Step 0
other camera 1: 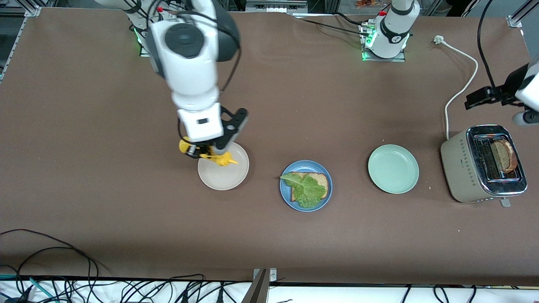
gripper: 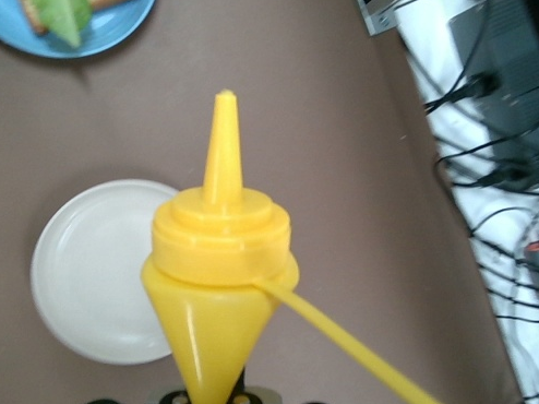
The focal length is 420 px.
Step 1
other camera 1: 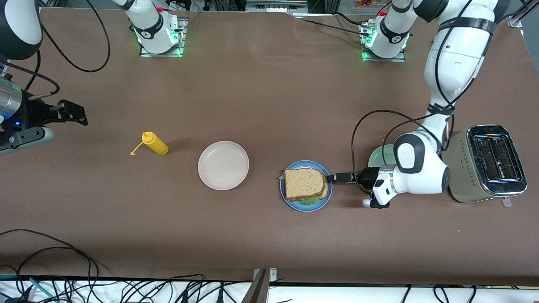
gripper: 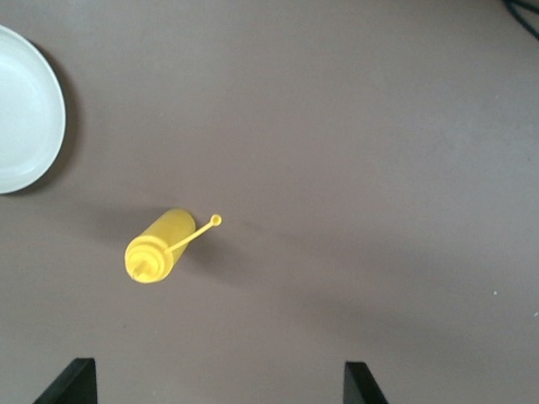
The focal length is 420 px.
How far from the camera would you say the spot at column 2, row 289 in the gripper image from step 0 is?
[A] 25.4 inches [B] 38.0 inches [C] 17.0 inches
[C]
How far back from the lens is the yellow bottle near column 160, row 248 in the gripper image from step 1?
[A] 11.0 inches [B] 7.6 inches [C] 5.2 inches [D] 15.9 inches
[D]
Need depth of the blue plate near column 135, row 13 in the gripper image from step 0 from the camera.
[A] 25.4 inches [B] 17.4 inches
[B]
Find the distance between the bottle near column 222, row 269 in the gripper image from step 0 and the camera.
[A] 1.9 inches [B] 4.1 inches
[B]
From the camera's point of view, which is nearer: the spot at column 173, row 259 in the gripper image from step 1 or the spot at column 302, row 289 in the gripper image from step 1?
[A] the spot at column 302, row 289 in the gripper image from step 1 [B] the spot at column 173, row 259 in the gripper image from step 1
[B]
